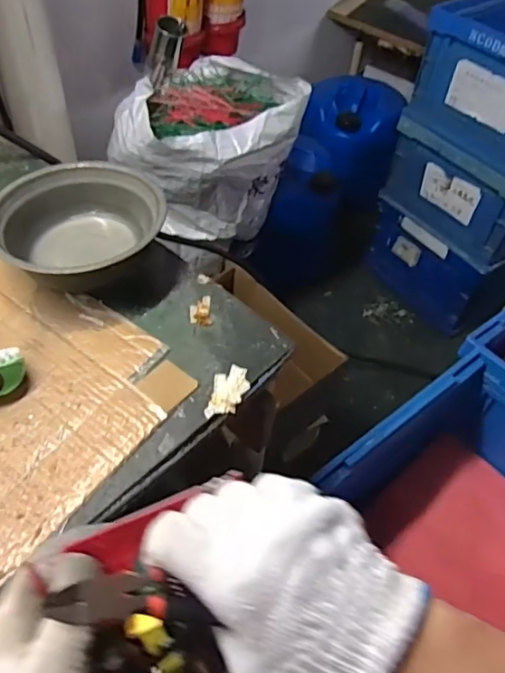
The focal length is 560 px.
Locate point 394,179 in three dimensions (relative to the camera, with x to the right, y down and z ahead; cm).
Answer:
(35.9, -41.2, 148.2)

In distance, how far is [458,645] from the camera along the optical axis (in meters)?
0.255

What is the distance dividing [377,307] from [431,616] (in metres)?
1.424

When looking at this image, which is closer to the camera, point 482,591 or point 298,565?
point 298,565

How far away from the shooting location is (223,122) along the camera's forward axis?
3.215 ft

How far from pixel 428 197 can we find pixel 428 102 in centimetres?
22.7

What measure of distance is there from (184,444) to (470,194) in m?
1.080

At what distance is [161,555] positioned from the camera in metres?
0.262

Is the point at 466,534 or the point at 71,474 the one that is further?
the point at 466,534

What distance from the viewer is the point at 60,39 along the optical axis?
1.177 metres

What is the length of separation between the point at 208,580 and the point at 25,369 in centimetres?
34.0

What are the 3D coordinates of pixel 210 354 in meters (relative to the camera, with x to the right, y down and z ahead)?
(-0.044, 0.016, 0.558)

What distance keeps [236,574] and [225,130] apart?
2.786 feet

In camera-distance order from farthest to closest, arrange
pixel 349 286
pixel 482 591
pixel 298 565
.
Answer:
pixel 349 286, pixel 482 591, pixel 298 565

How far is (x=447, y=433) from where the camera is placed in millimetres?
884

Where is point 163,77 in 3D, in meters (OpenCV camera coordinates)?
(-0.183, -0.526, 1.097)

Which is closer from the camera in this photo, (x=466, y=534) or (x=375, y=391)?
(x=466, y=534)

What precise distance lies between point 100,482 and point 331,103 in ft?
4.748

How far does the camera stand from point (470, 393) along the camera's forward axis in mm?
870

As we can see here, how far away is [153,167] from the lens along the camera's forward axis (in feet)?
3.194

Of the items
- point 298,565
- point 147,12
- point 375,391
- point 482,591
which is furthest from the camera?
point 375,391

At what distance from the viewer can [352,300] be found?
1.647 metres

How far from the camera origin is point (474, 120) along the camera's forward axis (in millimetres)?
1228
